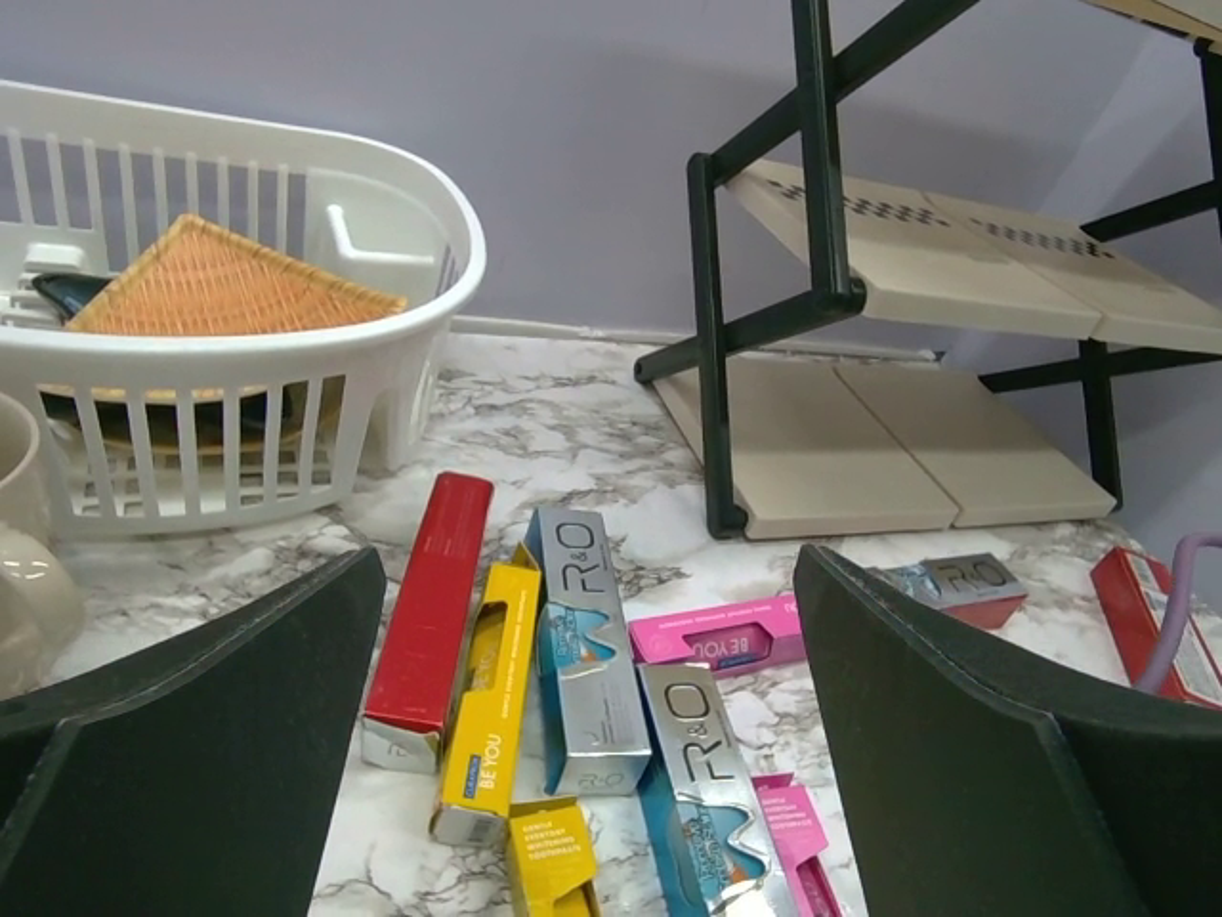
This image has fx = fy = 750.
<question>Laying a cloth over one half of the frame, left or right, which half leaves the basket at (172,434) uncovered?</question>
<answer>right</answer>
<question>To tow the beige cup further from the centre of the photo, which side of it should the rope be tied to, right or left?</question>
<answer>left</answer>
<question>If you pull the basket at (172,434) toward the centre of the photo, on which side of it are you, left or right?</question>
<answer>right</answer>
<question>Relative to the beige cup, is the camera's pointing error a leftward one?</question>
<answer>no</answer>
